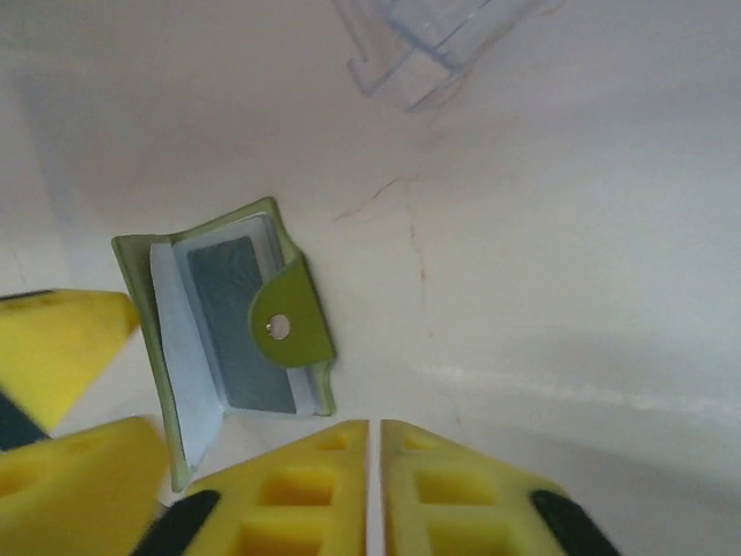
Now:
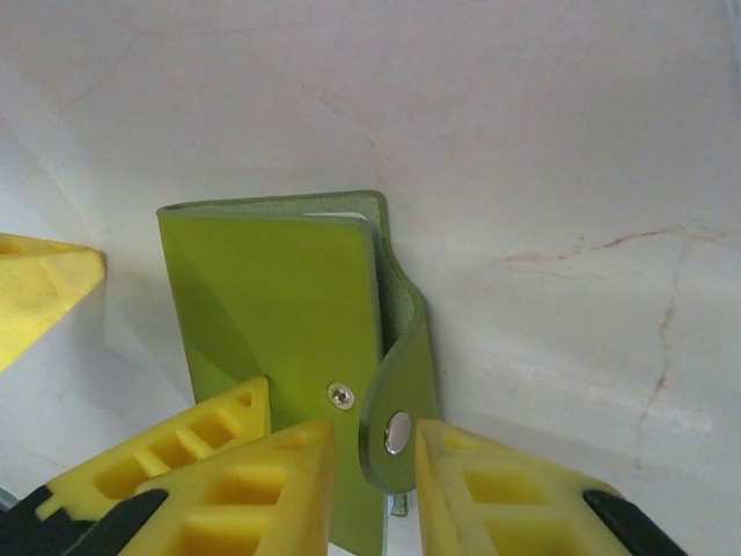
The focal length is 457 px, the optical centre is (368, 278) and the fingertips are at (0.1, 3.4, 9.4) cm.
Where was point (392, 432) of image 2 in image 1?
[274, 327]
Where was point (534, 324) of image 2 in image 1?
[357, 255]
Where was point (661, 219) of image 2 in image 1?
[391, 174]
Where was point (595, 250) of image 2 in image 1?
[370, 201]
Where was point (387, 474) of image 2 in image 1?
[277, 352]
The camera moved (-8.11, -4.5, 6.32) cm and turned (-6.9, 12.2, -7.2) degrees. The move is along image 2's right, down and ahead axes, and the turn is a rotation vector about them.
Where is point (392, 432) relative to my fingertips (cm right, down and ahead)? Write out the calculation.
Same point in image 1: (274, 327)
Lens distortion: small
Without the rotation = (274, 327) rotated by (6.9, -12.2, 7.2) degrees = (165, 254)
Disparity in x = 165 - 392 = -227 px
Pixels from centre = 165 - 368 = -203 px
Depth = (focal length × move right - pixels from centre × move ahead) / disparity = (457 × (-8.11) - (-203) × 6.32) / (-227) = (-3706.27 - (-1282.96)) / (-227) = -2423.31 / (-227) = 10.7 cm
Right of the camera = (x - centre x) × depth / focal length = (392 - 368) × 10.7 / 457 = 0.6 cm
Down from the camera = (y - centre y) × depth / focal length = (432 - 278) × 10.7 / 457 = 3.6 cm
Offset = (right, down, depth) - fingertips = (0.6, 3.6, 10.7) - (0.1, 3.4, 9.4) = (0.5, 0.2, 1.3) cm
If I closed now, would that point be between the fingertips? maybe
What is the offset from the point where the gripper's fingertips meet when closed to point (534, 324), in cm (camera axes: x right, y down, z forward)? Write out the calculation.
Same point in image 1: (357, 255)
Lens distortion: small
Without the rotation = (357, 255) rotated by (6.9, -12.2, 7.2) degrees = (264, 190)
Disparity in x = 264 - 534 = -270 px
Pixels from centre = 264 - 368 = -104 px
Depth = (focal length × move right - pixels from centre × move ahead) / disparity = (457 × (-8.11) - (-104) × 6.32) / (-270) = (-3706.27 - (-657.28)) / (-270) = -3048.99 / (-270) = 11.3 cm
Right of the camera = (x - centre x) × depth / focal length = (534 - 368) × 11.3 / 457 = 4.1 cm
Down from the camera = (y - centre y) × depth / focal length = (324 - 278) × 11.3 / 457 = 1.1 cm
Offset = (right, down, depth) - fingertips = (4.1, 1.1, 11.3) - (0.1, 3.4, 9.4) = (4.0, -2.3, 1.9) cm
If I closed now, would that point be between the fingertips? no
